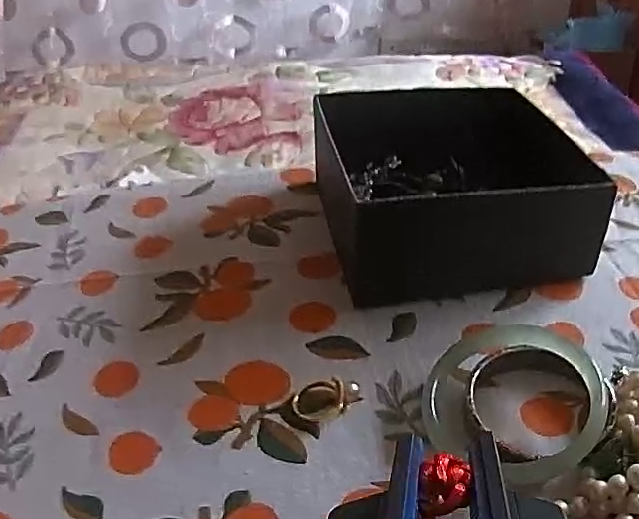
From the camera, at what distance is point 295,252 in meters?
0.320

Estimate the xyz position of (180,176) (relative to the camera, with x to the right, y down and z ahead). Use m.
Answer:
(-0.231, -0.136, 0.979)

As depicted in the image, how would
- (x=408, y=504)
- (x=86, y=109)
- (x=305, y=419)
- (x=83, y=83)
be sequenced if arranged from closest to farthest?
(x=408, y=504) → (x=305, y=419) → (x=86, y=109) → (x=83, y=83)

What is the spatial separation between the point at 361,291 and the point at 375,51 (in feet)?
6.694

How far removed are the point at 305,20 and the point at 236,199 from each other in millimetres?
1867

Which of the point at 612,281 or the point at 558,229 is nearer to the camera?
the point at 558,229

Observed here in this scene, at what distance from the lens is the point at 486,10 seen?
6.787ft

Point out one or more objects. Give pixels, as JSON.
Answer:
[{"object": "open black box", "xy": [463, 194]}]

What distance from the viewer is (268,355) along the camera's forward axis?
259mm

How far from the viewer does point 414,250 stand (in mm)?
264

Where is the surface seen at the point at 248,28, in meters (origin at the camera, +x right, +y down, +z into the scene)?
(-0.274, -0.805, 2.034)

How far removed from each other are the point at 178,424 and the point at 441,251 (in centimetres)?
13.4

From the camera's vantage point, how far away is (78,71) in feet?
4.344

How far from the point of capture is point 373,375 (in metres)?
0.247

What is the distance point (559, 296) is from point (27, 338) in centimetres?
26.3

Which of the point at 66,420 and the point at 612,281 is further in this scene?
the point at 612,281

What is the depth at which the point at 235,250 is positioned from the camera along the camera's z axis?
323 mm

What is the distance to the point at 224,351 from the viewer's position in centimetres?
26.2
